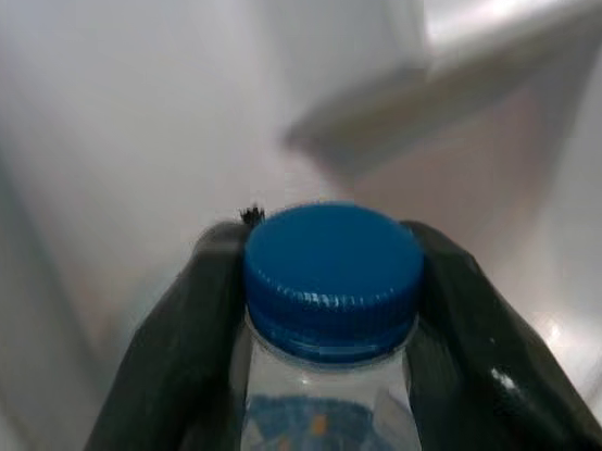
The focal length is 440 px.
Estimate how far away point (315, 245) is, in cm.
7.3
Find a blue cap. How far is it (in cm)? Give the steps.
Position in the image: (334, 268)
Endpoints: (246, 283), (419, 283)
Size in pixels = 419 - 246 = 173 px
Physical size ~ 2.7 cm
Depth = focal length * physical size / size in pixels = 440 * 2.7 / 173 = 6.9 cm
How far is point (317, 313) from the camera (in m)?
0.065
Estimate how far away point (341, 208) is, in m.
0.085
